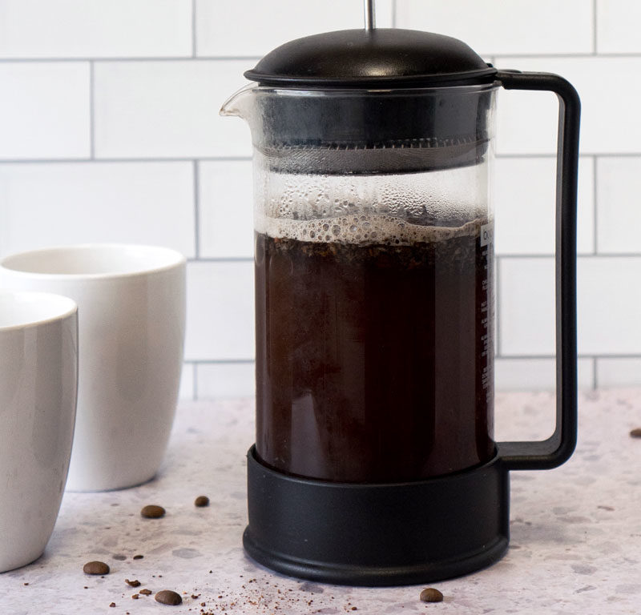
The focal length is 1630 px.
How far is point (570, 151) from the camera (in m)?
0.674
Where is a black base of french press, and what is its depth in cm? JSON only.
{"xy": [377, 526], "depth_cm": 66.5}
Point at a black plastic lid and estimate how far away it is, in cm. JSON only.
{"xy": [372, 62], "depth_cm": 63.4}
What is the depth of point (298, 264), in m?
0.663
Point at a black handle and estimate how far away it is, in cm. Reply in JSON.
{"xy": [563, 282], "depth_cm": 68.1}
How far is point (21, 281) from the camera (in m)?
0.760
